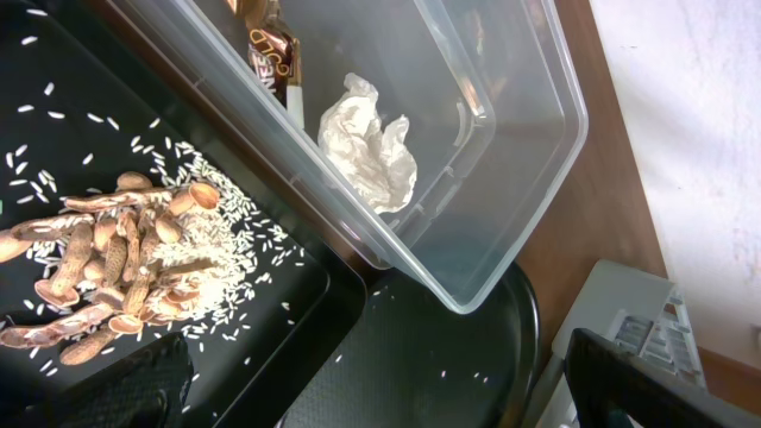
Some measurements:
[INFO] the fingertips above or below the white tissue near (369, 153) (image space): Below.
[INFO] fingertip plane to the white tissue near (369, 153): 17cm.
